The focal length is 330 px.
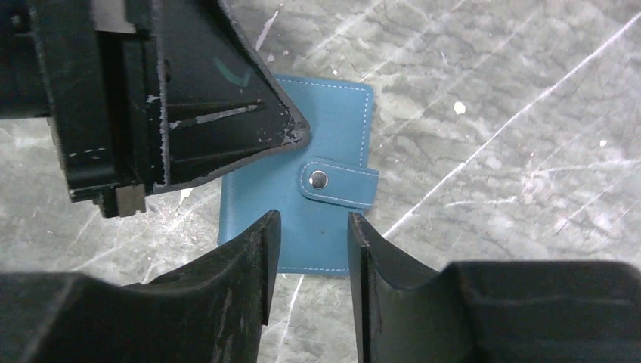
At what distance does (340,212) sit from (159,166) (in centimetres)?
9.7

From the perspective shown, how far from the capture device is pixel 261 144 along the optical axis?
0.146 meters

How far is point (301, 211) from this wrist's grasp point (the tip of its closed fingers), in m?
0.027

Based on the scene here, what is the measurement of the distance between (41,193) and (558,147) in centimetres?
29.9

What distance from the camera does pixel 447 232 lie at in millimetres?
199

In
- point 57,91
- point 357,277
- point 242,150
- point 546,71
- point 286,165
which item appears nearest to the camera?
point 57,91

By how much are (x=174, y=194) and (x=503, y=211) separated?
195 millimetres

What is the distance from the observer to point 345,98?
174 millimetres

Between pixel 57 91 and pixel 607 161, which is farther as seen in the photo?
pixel 607 161

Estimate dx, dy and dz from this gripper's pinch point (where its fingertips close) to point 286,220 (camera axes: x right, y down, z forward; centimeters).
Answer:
(-1.5, 0.3, 2.6)

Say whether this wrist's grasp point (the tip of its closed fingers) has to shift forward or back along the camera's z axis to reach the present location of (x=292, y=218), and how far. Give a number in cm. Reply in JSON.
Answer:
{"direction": "forward", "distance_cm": 2.6}

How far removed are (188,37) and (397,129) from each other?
4.79 inches

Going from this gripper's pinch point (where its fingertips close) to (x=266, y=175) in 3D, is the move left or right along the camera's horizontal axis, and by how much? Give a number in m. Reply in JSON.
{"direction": "left", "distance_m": 0.026}

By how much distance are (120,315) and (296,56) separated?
16.3 cm

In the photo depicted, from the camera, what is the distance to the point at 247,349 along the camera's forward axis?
0.292ft

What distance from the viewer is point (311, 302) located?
0.195 meters

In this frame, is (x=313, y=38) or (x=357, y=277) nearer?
(x=357, y=277)

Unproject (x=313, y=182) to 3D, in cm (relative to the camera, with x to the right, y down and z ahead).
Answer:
(-0.7, 0.1, 17.1)

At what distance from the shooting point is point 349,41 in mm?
182

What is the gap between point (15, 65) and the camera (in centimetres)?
7.3

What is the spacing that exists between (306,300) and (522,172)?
153mm

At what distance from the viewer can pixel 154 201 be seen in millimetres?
180

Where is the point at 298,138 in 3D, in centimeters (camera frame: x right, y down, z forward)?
(-1.4, -2.0, 16.2)

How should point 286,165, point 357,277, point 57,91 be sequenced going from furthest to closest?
point 286,165 → point 357,277 → point 57,91

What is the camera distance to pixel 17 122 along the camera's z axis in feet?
0.555

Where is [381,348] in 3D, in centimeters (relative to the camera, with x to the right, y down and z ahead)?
(1.1, 3.4, 6.6)

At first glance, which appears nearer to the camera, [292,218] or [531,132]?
[292,218]
